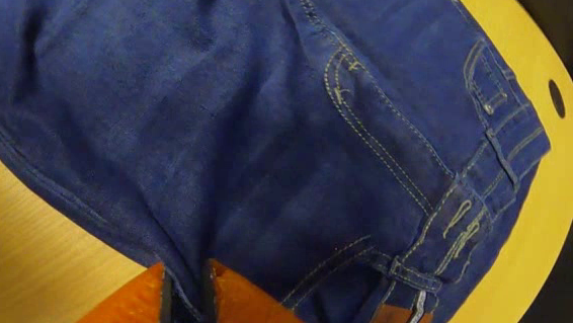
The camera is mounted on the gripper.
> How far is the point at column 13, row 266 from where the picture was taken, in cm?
11.7 cm
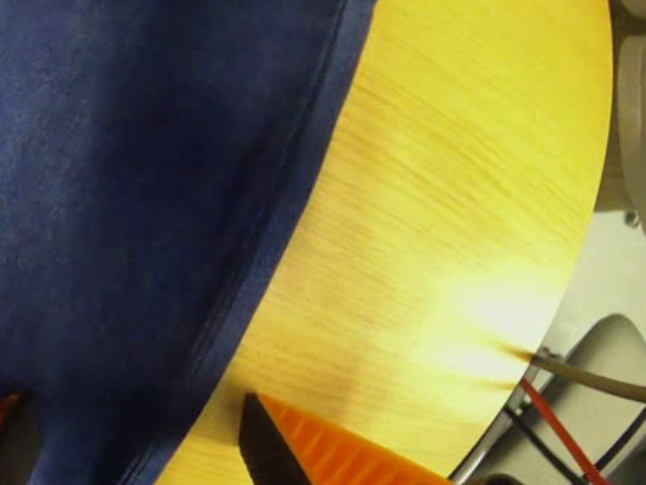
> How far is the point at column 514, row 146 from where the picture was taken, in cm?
15.0 cm
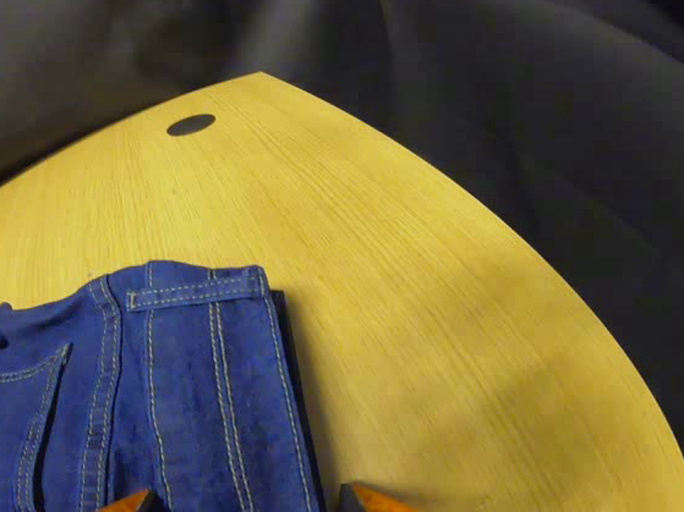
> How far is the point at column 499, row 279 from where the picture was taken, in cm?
21.5 cm
